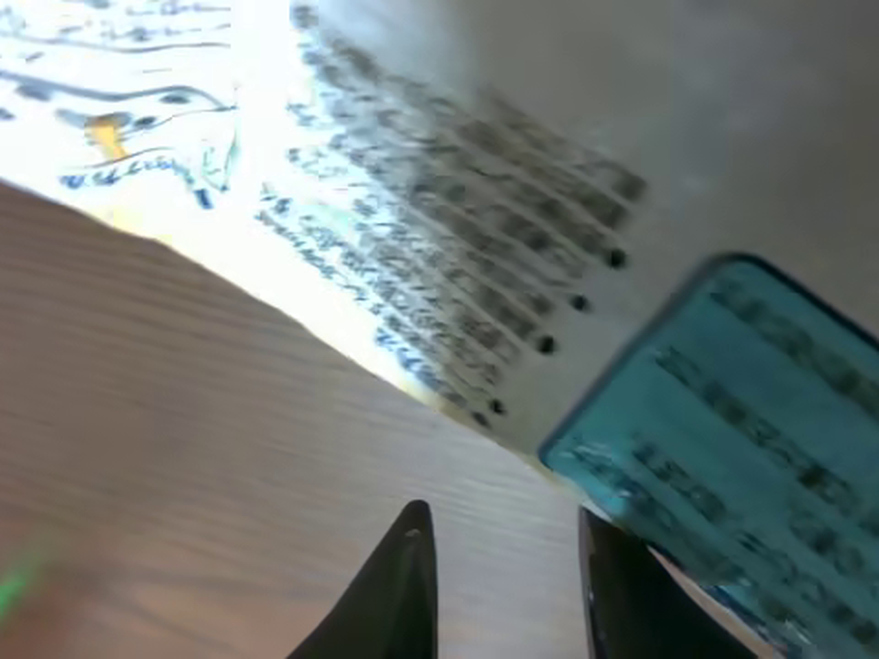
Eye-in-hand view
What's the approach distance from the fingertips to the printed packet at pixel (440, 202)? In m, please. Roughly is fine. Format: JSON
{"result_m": 0.02}
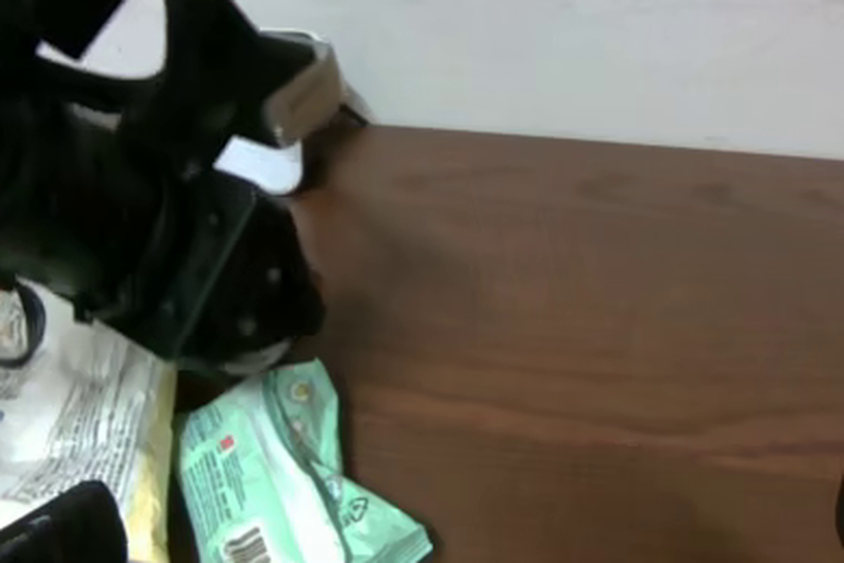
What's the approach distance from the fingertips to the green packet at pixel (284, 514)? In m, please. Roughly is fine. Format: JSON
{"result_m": 0.11}
